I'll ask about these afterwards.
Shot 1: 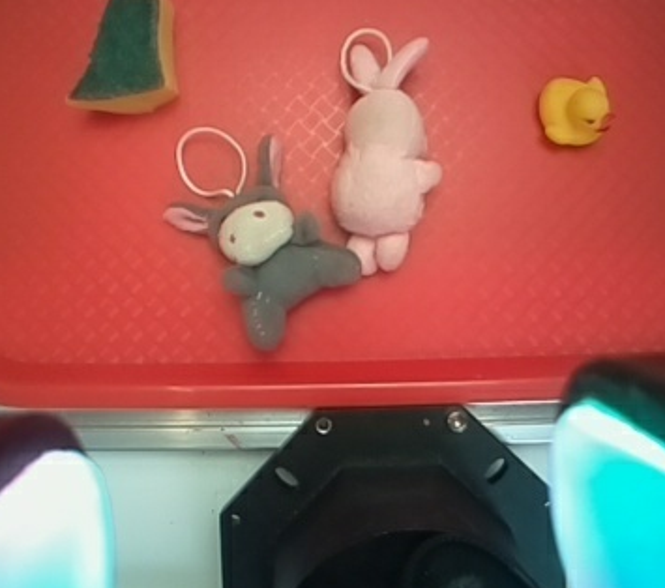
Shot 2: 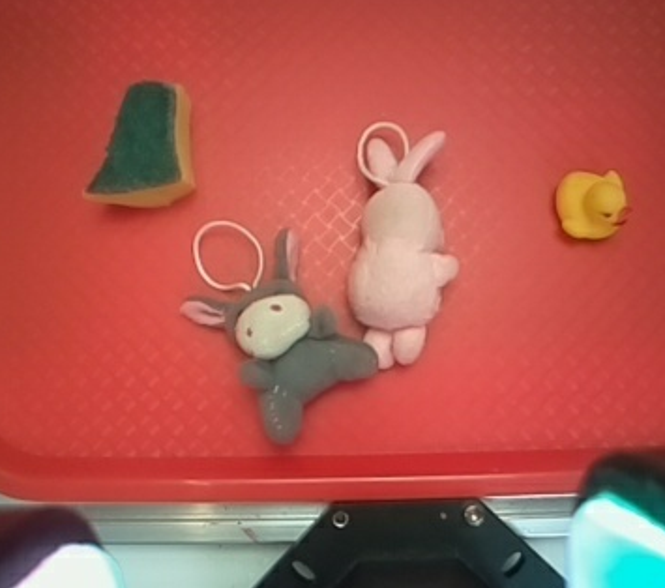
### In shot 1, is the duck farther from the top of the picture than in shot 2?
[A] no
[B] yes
[A]

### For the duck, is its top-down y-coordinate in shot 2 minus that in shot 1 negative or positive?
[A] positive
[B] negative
[A]

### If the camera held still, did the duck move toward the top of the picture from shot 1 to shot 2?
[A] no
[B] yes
[A]

